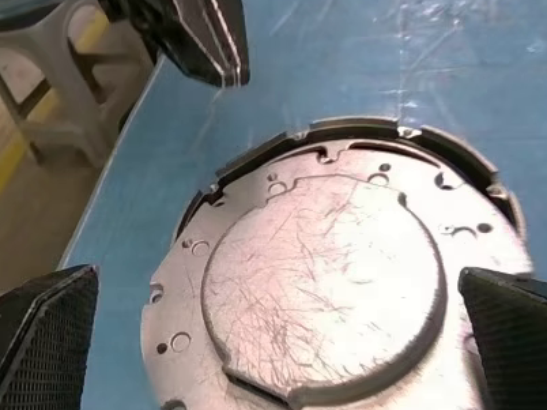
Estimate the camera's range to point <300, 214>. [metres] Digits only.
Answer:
0.137
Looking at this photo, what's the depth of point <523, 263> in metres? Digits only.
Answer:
0.119
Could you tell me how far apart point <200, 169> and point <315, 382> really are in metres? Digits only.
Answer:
0.150
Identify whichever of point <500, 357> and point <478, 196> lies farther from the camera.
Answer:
point <478, 196>
